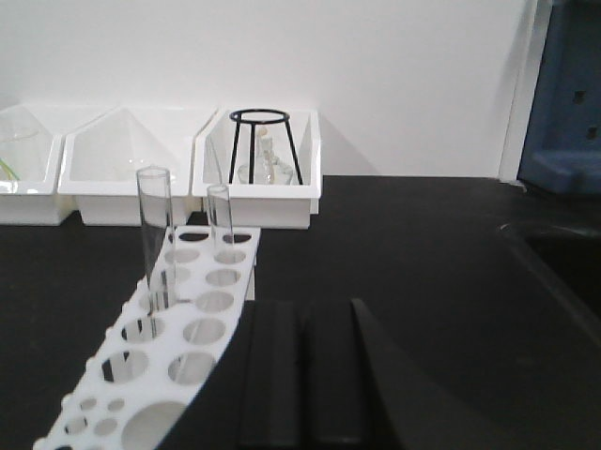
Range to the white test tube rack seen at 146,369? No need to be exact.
About 24 cm from the camera.
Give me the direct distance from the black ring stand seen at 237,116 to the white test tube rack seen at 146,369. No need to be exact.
Looks like 47 cm.
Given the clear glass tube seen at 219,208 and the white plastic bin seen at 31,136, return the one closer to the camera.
Pretty sure it's the clear glass tube.
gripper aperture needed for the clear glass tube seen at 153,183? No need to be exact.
It measures about 2 cm.
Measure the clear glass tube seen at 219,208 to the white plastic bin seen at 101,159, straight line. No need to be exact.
About 40 cm apart.
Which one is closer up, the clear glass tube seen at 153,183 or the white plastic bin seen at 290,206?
The clear glass tube sits closer.
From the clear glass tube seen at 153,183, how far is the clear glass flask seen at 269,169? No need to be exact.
Just about 39 cm.
